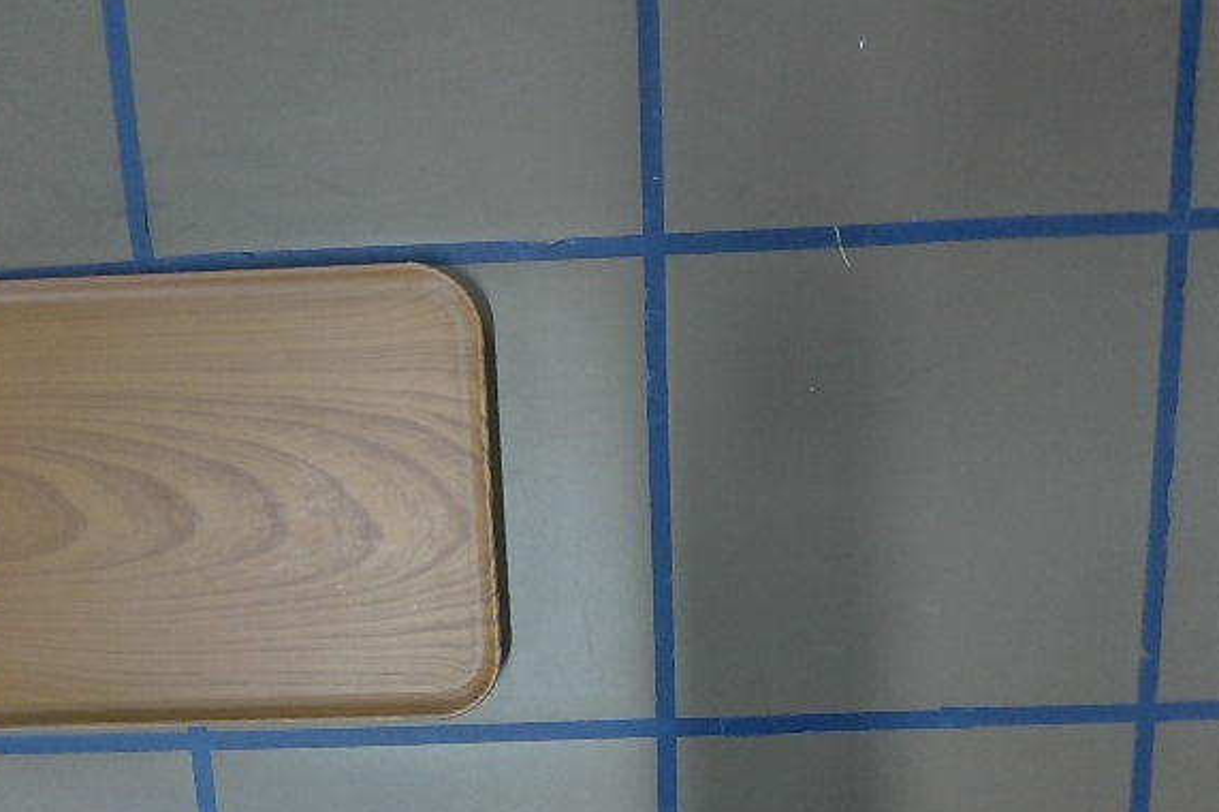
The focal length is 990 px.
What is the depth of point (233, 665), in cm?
50.6
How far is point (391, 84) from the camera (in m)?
0.454
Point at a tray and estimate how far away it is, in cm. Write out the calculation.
Location: (197, 496)
Endpoints: (195, 273), (203, 718)
Apparent span = sqrt((203 - 195)**2 + (718 - 273)**2) = 445 px
True span ~ 22.5 cm
Distance from the camera = focal length * true span / apparent span = 990 * 22.5 / 445 = 50.1 cm
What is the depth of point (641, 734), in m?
0.508
